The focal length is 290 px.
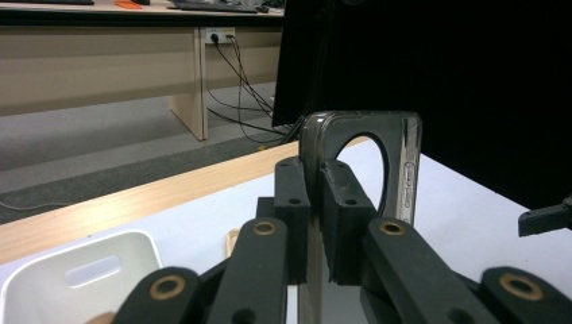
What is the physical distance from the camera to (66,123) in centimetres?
190.7

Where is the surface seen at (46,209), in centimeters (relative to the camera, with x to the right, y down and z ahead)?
(-104.8, 20.8, 127.1)

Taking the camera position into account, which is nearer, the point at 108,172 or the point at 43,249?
the point at 43,249

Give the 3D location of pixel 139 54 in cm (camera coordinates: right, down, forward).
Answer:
(-72.2, -53.2, 143.8)

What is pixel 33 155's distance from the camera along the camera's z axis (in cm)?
158.4

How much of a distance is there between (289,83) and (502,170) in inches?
40.83

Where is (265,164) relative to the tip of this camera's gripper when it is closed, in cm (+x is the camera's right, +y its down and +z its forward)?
(-5.0, -0.4, 45.7)

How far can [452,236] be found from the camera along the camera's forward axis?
42.2 cm

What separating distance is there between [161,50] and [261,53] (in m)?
0.574

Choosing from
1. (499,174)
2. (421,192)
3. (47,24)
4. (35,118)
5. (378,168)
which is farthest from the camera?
(35,118)

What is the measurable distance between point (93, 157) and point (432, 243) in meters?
1.778

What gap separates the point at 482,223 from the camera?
1.492 ft

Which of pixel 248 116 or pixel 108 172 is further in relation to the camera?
pixel 248 116

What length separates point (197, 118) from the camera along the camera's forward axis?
1.823m

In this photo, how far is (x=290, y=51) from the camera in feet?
4.830

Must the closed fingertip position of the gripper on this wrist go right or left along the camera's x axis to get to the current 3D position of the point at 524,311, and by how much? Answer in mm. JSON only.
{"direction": "right", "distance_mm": 31}

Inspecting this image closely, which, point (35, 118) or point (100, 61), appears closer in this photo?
point (100, 61)

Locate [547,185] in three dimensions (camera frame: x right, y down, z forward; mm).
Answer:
(797, 71, 885)

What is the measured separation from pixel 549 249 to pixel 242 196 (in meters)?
0.454

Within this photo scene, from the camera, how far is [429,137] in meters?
1.154

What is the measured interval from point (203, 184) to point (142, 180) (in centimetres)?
116.9

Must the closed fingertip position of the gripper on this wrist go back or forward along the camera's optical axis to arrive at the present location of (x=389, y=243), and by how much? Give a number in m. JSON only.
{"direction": "back", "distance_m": 0.049}

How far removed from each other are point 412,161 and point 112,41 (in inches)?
62.28

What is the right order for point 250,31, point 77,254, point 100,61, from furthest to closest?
point 250,31 → point 100,61 → point 77,254

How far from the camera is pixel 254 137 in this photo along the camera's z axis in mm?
1995

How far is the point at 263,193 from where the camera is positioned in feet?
1.510

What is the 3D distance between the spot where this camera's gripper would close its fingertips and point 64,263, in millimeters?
231
